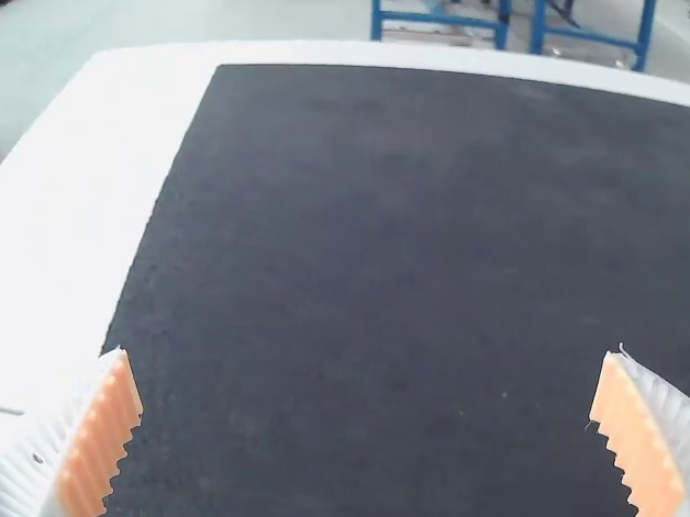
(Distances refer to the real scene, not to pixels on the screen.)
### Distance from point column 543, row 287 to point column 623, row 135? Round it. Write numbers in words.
Forty centimetres

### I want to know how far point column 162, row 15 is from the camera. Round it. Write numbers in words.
Three hundred twenty-eight centimetres

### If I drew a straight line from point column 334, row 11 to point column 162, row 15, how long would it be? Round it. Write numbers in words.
One hundred seven centimetres

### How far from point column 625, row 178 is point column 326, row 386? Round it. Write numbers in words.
Forty-eight centimetres

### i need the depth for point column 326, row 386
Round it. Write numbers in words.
Forty-one centimetres

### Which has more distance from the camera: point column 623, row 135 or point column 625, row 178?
Point column 623, row 135

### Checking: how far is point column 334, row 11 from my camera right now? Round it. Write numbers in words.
Three hundred thirty centimetres

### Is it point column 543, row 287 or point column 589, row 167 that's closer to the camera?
Point column 543, row 287

